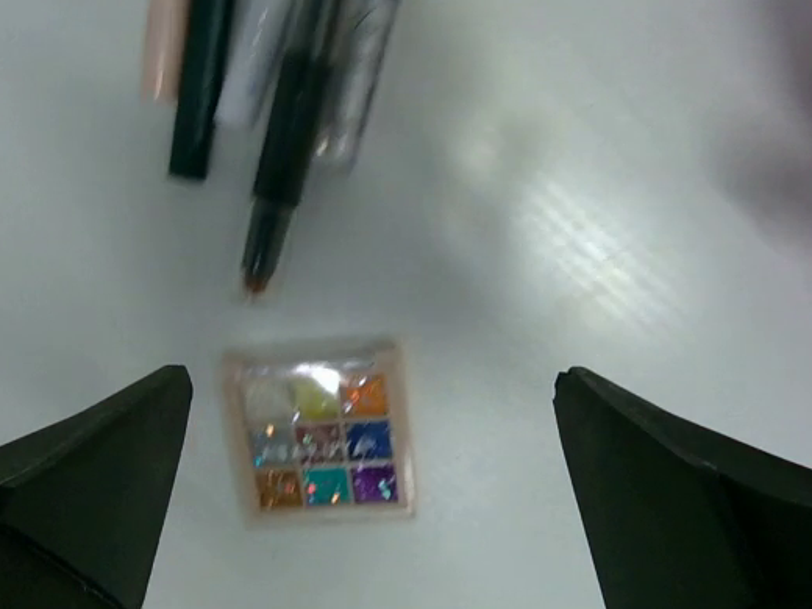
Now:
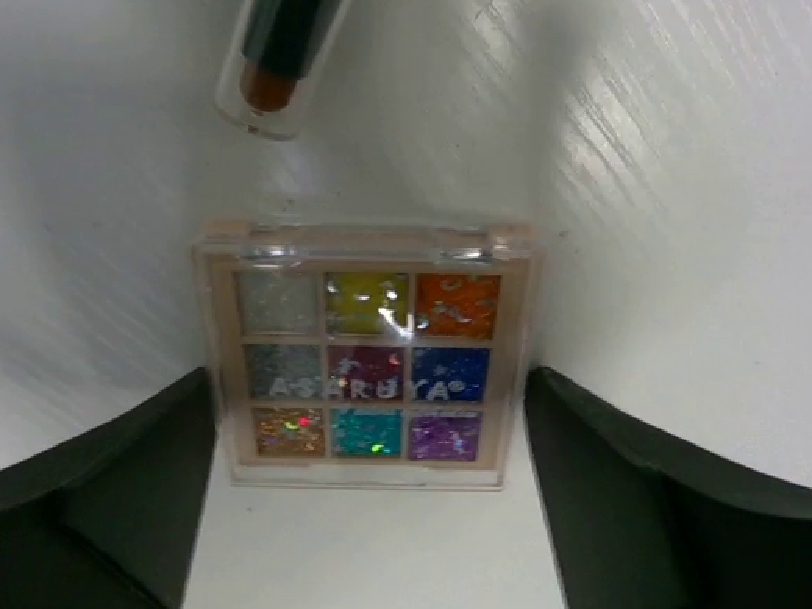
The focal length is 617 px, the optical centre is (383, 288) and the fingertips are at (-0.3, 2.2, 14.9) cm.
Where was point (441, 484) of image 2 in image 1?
[378, 519]
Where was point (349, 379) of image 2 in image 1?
[309, 447]
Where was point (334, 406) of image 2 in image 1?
[304, 468]
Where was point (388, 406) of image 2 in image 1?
[336, 465]
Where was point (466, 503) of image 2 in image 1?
[399, 536]
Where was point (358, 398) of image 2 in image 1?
[316, 460]
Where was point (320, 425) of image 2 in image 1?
[297, 482]
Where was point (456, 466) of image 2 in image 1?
[384, 504]
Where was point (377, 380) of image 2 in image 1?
[326, 447]
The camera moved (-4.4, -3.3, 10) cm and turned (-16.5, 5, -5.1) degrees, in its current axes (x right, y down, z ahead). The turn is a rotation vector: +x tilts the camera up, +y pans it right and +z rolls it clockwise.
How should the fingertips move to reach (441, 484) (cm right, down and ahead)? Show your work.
Match in image 1: (378, 519)
Lens distortion: small
Without the rotation = (378, 519) rotated by (16.5, -5, 5.1) degrees = (314, 329)
Disparity in y = 329 - 484 = -155 px
Pixels from centre = 329 - 288 = 41 px
Depth = (focal length * move down - pixels from centre * move ahead) / disparity = (617 * (-3.3) - 41 * 10) / (-155) = (-2036.1 - 410) / (-155) = -2446.1 / (-155) = 15.8 cm
Right of the camera = (x - centre x) * depth / focal length = (441 - 383) * 15.8 / 617 = 1.5 cm
Down from the camera = (y - centre y) * depth / focal length = (484 - 288) * 15.8 / 617 = 5.0 cm
Offset = (right, down, depth) - fingertips = (1.5, 5.0, 15.8) - (-0.3, 2.2, 14.9) = (1.8, 2.8, 0.9) cm
Between the fingers? no
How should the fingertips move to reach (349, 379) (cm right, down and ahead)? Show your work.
Match in image 1: (309, 447)
Lens distortion: small
Without the rotation = (309, 447) rotated by (16.5, -5, 5.1) degrees = (251, 258)
Disparity in y = 258 - 379 = -121 px
Pixels from centre = 258 - 288 = -30 px
Depth = (focal length * move down - pixels from centre * move ahead) / disparity = (617 * (-3.3) - (-30) * 10) / (-121) = (-2036.1 - (-300)) / (-121) = -1736.1 / (-121) = 14.3 cm
Right of the camera = (x - centre x) * depth / focal length = (349 - 383) * 14.3 / 617 = -0.8 cm
Down from the camera = (y - centre y) * depth / focal length = (379 - 288) * 14.3 / 617 = 2.1 cm
Offset = (right, down, depth) - fingertips = (-0.8, 2.1, 14.3) - (-0.3, 2.2, 14.9) = (-0.5, -0.1, -0.6) cm
Between the fingers? yes
